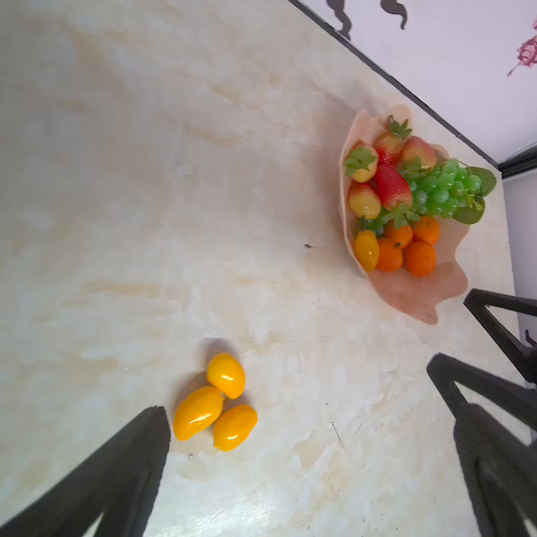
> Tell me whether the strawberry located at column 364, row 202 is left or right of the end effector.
right
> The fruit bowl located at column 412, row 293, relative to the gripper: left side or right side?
right
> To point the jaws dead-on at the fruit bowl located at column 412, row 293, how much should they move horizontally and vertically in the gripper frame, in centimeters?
right 13.4 centimeters; down 13.1 centimeters
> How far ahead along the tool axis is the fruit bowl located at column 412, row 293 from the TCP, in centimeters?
26.4 centimeters
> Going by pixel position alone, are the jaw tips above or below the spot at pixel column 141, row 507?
above
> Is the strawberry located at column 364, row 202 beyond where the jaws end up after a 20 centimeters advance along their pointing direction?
yes
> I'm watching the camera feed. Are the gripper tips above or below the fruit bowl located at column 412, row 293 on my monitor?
below
